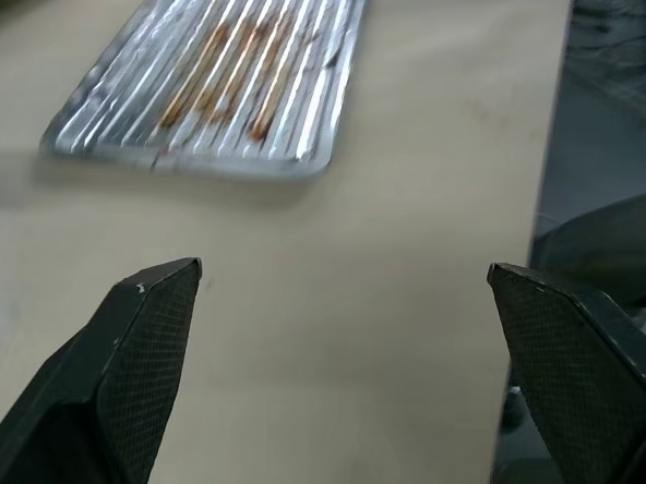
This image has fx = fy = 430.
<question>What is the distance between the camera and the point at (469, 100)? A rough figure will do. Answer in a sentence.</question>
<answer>The depth is 22 cm.</answer>
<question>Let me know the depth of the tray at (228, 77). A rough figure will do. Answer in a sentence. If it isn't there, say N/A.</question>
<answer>I'd estimate 24 cm.</answer>
